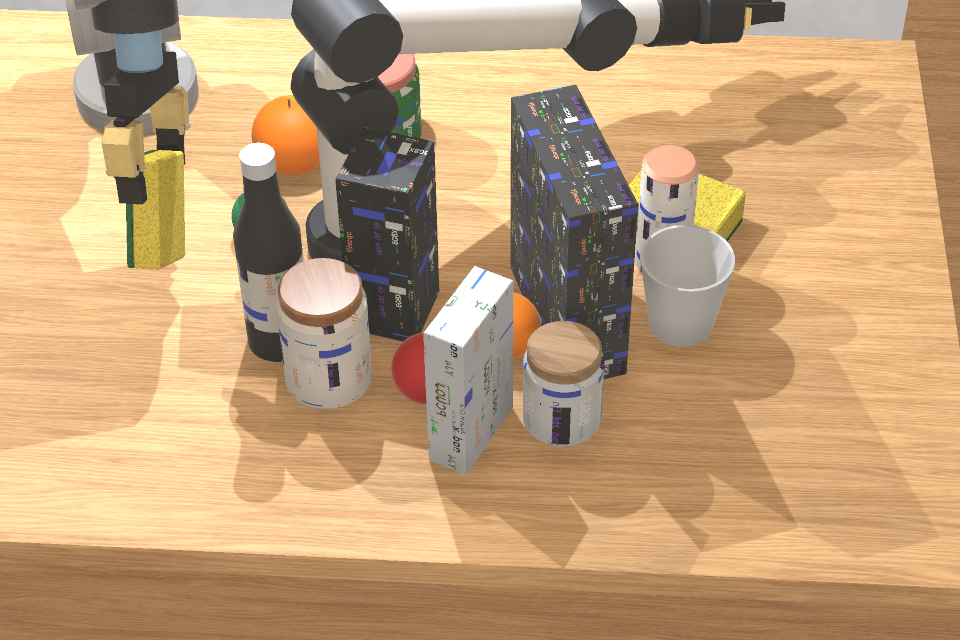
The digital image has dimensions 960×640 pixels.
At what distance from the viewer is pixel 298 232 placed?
1694mm

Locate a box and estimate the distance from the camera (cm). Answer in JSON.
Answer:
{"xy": [469, 369], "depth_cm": 159.4}

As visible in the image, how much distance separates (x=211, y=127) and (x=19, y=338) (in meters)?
0.339

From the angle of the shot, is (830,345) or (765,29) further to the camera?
(765,29)

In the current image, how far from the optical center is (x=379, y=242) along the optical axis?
1.707m

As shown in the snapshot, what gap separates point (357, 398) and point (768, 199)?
1.591 feet

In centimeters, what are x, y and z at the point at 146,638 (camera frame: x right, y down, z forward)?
(-46.1, 44.1, 263.8)

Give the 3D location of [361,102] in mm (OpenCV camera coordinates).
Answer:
(-106, -195, 1706)

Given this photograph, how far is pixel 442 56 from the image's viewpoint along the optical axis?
2088 millimetres

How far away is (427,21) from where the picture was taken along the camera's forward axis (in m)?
1.715

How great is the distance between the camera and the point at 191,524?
64.89 inches

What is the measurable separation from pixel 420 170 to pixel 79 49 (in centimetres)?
45.5

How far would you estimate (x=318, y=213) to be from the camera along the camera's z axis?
6.121ft

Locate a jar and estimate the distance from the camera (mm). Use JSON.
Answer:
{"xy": [324, 333], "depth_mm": 1659}

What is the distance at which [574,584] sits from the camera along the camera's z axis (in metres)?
1.624

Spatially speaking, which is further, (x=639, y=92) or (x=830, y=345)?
(x=639, y=92)

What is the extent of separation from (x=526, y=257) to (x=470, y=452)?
21.3 cm

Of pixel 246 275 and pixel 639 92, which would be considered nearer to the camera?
pixel 246 275

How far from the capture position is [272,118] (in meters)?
1.907
